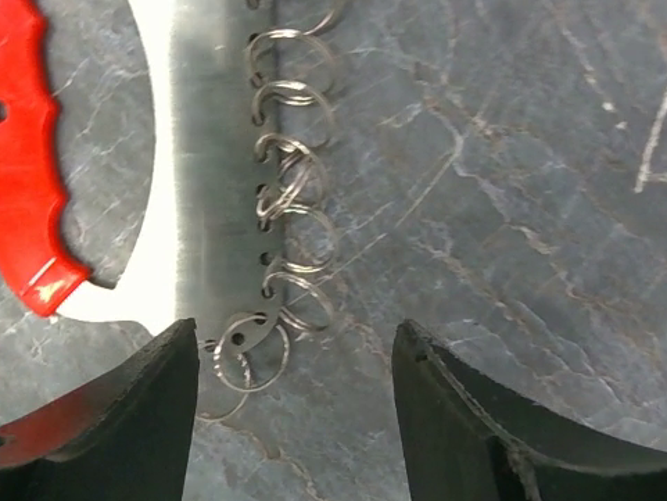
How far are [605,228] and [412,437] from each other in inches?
4.04

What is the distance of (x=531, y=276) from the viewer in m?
0.188

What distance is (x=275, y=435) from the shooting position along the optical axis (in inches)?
7.62

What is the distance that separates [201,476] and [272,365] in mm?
46

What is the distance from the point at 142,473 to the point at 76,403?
0.052ft

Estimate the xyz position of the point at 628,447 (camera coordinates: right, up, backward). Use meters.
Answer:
(0.038, -0.025, -0.078)

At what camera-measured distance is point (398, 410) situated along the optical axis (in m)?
0.138

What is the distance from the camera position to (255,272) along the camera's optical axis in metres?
0.178

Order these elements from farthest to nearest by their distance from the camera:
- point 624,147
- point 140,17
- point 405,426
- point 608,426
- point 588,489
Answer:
1. point 608,426
2. point 624,147
3. point 140,17
4. point 405,426
5. point 588,489

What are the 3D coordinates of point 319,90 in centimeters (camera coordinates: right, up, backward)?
(-0.4, 4.4, -16.6)

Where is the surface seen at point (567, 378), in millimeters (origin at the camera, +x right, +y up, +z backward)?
(76, -42, -199)

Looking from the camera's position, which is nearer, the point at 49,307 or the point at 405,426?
the point at 405,426

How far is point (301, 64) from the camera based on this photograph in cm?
16.5

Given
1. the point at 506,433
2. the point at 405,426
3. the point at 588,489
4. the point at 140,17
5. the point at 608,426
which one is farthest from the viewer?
the point at 608,426

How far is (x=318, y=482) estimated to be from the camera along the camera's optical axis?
0.200 metres

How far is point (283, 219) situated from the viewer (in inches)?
6.90

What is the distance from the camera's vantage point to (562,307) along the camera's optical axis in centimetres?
19.2

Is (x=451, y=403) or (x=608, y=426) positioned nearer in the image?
(x=451, y=403)

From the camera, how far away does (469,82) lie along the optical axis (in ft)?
0.561

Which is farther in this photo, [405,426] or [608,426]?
[608,426]

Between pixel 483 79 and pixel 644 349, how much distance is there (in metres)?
0.103

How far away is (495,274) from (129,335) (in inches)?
4.48

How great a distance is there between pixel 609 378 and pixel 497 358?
0.129 feet
